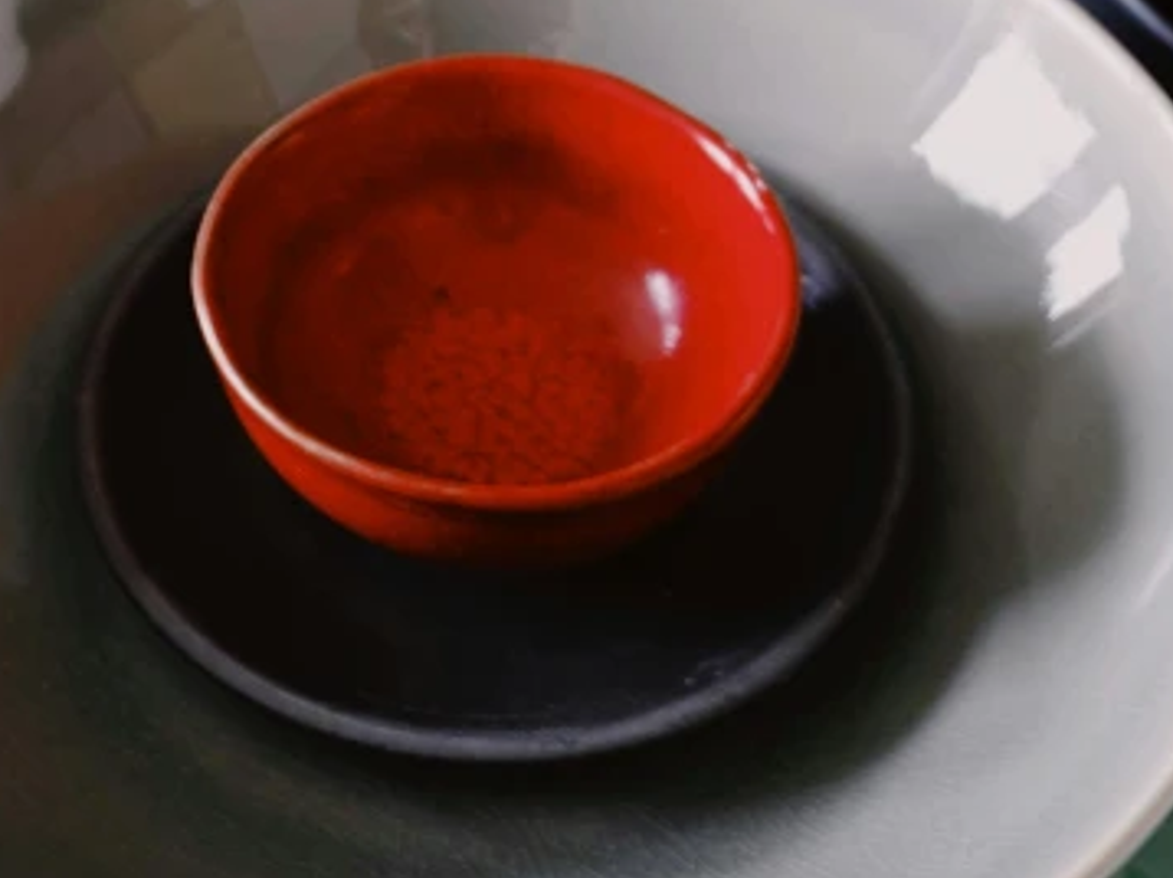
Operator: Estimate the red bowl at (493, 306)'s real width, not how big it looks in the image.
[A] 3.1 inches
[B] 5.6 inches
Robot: A
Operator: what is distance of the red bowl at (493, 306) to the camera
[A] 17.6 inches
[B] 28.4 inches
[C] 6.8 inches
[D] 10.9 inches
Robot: A
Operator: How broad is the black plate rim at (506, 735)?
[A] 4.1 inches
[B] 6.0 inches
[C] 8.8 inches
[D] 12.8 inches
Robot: A
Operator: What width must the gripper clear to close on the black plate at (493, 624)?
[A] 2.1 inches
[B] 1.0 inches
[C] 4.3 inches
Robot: C
